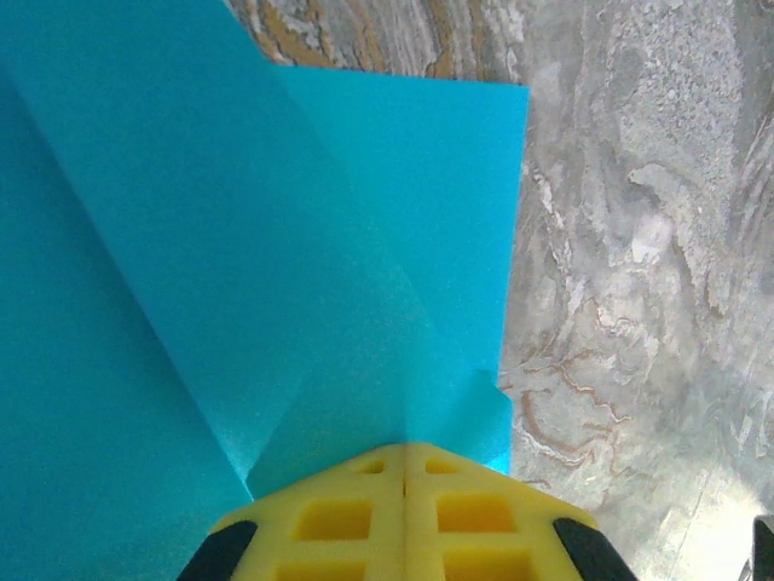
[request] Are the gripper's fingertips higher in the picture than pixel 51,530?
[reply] Yes
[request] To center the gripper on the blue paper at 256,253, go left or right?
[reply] Left
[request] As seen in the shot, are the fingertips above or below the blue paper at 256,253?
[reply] Below
